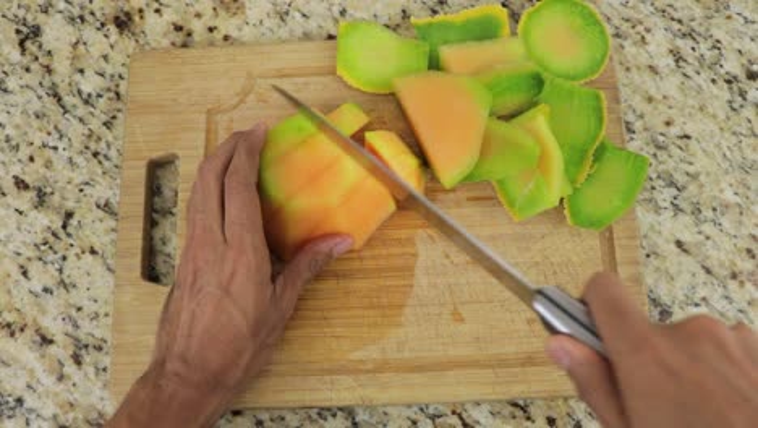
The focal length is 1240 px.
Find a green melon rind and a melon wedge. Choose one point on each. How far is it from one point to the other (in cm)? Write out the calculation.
Green melon rind: pixel (535, 182), depth: about 100.4 cm
Melon wedge: pixel (318, 185), depth: about 100.7 cm
Gap across the image: about 17.6 cm
Depth gap = 100.7 - 100.4 = 0.3 cm
Straight-line distance = sqrt(gap across the image^2 + depth gap^2) = sqrt(17.6^2 + 0.3^2) = 17.6 cm
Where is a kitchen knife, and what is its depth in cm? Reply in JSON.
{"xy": [501, 269], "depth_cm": 87.1}
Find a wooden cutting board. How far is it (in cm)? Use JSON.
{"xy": [378, 286], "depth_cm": 102.2}
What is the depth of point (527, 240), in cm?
102.5
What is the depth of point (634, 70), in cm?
107.9
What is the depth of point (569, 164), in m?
1.01
